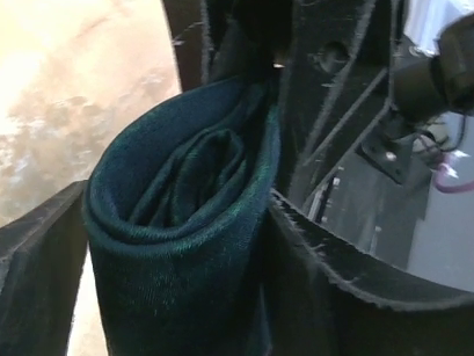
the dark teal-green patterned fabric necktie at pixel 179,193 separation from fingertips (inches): 0.9
